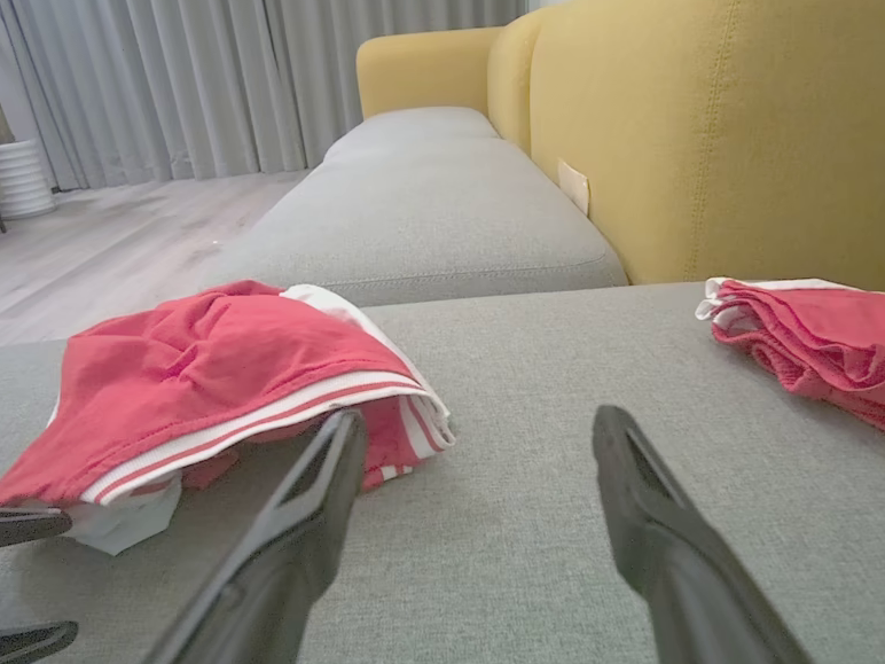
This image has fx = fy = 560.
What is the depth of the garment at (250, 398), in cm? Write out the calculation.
Real size ≈ 16.6 cm
Endpoints: (19, 456), (407, 359)
Size in the image = sqrt((407 - 19)^2 + (456 - 359)^2) = 400 px
Distance from the camera = focal length * real size / size in the image = 560 * 16.6 / 400 = 23.2 cm
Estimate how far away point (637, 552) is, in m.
0.082
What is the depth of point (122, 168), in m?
3.568
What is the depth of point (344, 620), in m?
0.207
